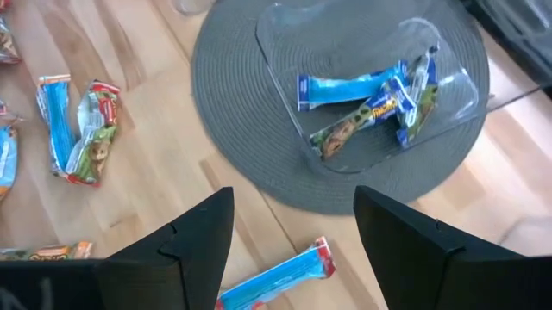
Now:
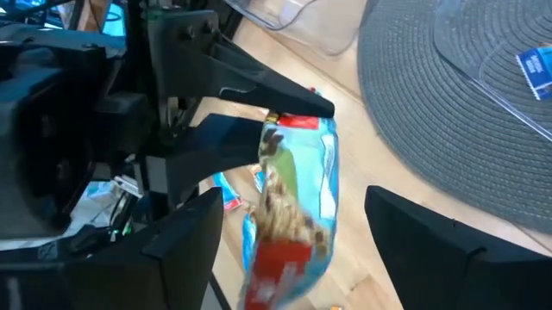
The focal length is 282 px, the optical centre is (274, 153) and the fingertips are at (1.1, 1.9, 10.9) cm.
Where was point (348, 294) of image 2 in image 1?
[105, 230]
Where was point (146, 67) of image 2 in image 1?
out of view
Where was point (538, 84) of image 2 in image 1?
[301, 100]
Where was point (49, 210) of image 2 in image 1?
out of view
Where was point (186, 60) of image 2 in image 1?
out of view
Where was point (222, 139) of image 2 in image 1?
out of view
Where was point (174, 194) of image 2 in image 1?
out of view
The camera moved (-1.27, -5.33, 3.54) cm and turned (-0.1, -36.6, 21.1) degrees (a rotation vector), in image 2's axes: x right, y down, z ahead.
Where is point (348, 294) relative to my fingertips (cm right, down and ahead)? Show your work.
In image 1: (105, 230)
Lens distortion: small
With the camera's turn undone = (105, 230) rotated by (0.1, 36.6, -21.1) degrees = (332, 239)
Parallax in y = 239 - 294 = -55 px
Pixels from centre = 239 - 153 = 86 px
Depth = (focal length × move down - pixels from centre × move ahead) / parallax = (282 × (-5.33) - 86 × 3.54) / (-55) = (-1503.06 - 304.44) / (-55) = -1807.5 / (-55) = 32.9 cm
Right of the camera ≈ 8.7 cm
Down from the camera ≈ 16.6 cm
Offset = (right, down, depth) - fingertips = (8.7, 16.6, 32.9) - (1.1, 1.9, 10.9) = (7.6, 14.7, 22.0) cm
Between the fingers? no
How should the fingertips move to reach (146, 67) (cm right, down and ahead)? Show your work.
In image 1: out of view, so can't triangulate
Depth by eye ≈ 12.4 cm
Right of the camera = (x - centre x) × depth / focal length = (146 - 274) × 12.4 / 282 = -5.6 cm
Down from the camera = (y - centre y) × depth / focal length = (67 - 153) × 12.4 / 282 = -3.8 cm
Offset = (right, down, depth) - fingertips = (-5.6, -3.8, 12.4) - (1.1, 1.9, 10.9) = (-6.7, -5.7, 1.5) cm
Between the fingers? no
